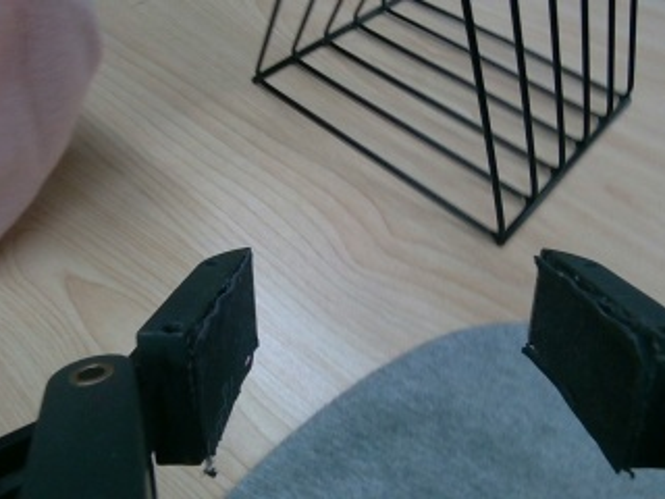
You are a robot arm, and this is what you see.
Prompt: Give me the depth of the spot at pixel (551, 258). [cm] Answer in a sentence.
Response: The spot at pixel (551, 258) sits about 9.2 cm away.

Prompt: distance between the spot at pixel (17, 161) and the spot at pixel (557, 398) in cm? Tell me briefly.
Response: 25.4 cm or so.

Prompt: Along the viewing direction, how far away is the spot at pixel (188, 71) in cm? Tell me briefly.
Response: Maybe 30.7 cm.

